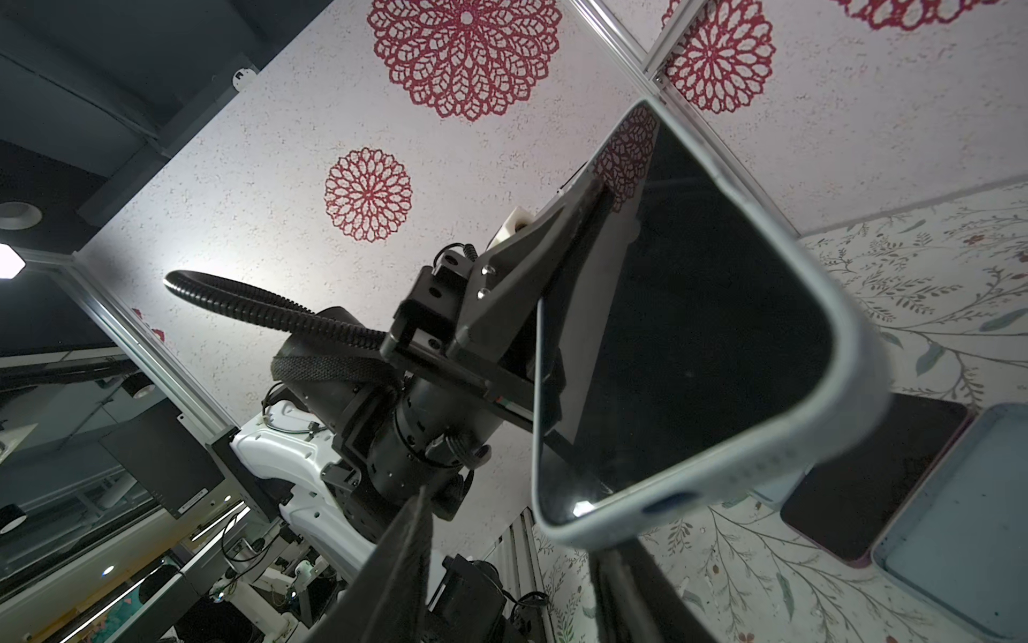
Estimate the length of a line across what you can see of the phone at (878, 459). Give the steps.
Actual size ≈ 14.8 cm
Endpoints: (819, 545), (922, 397)
Size in pixels = √((922 − 819)² + (545 − 397)²) = 180 px
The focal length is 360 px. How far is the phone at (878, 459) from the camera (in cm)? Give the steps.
Distance = focal length × actual size / size in pixels = 360 × 14.8 / 180 = 29.6 cm
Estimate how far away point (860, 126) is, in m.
0.513
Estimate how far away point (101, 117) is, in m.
1.864
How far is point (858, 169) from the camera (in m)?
0.555
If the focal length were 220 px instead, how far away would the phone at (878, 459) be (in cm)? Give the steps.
Distance = focal length × actual size / size in pixels = 220 × 14.8 / 180 = 18.1 cm
